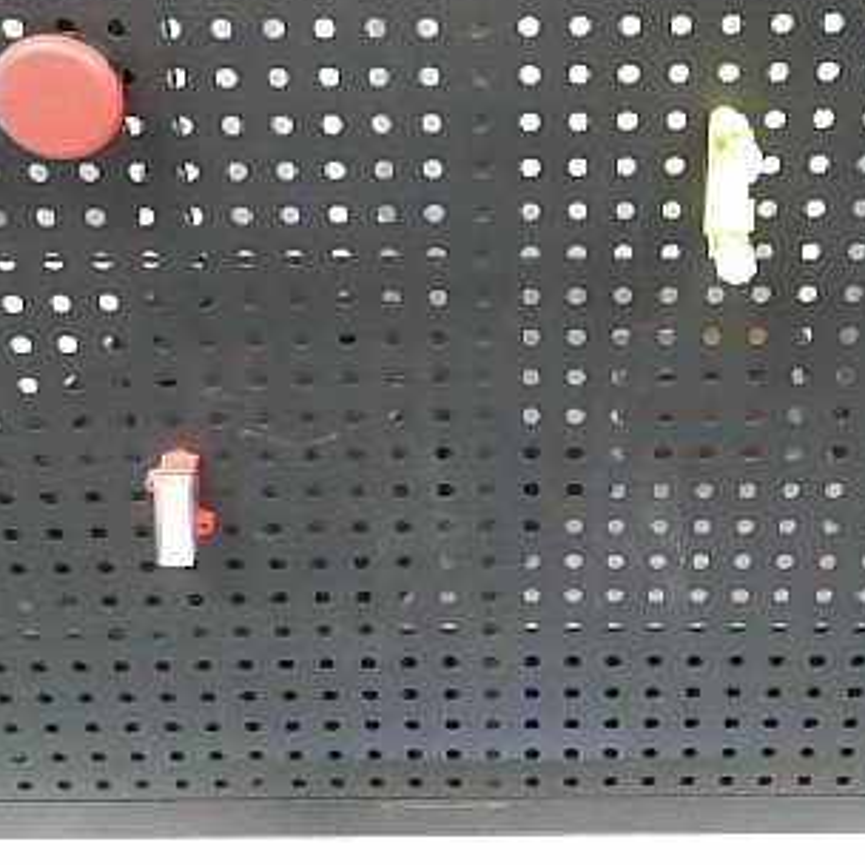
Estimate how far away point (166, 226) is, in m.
0.459
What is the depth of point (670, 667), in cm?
54.8
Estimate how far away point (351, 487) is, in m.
0.509
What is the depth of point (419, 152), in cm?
45.4
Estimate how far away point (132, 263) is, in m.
0.467
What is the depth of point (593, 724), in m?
0.562
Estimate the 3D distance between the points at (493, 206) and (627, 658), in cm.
19.4
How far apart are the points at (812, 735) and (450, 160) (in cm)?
28.2
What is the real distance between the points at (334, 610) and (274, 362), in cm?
10.8
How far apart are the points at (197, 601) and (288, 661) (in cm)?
4.3
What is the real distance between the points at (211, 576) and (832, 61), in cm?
29.3
